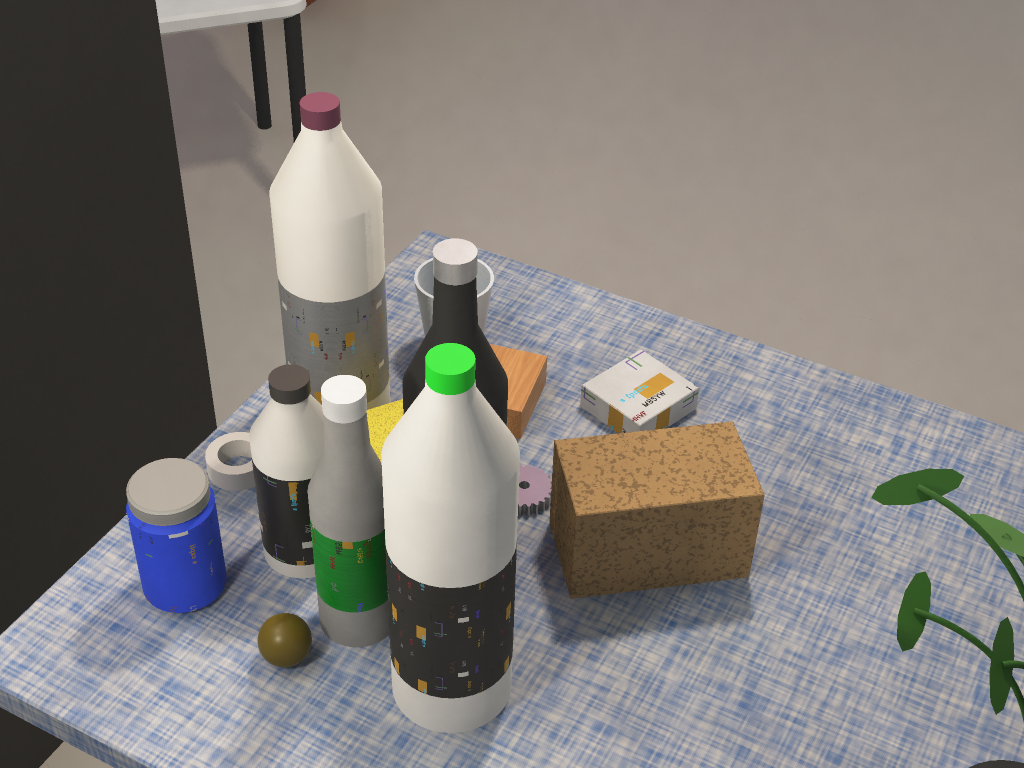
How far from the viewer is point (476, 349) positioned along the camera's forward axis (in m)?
1.027

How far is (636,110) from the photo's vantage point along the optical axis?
307.7 cm

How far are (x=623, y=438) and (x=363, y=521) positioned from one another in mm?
236

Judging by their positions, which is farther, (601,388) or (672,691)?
(601,388)

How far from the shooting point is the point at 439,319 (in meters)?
1.012

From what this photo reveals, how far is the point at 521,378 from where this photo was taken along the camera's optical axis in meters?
1.306

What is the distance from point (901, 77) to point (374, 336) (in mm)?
2289

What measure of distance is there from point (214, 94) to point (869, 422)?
209.9cm

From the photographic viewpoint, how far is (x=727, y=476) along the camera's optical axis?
3.705ft

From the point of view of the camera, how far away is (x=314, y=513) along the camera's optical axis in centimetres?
103.8

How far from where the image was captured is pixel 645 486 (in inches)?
44.06

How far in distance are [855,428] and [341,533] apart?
1.680 ft

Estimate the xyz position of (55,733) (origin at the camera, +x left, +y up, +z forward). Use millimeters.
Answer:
(332, -254, 1078)

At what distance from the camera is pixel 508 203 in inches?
110.41

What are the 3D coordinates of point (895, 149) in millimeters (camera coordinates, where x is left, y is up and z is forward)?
(-773, 473, 2985)

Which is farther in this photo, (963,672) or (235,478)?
(235,478)

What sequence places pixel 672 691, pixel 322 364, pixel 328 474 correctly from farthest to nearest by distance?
pixel 322 364
pixel 672 691
pixel 328 474
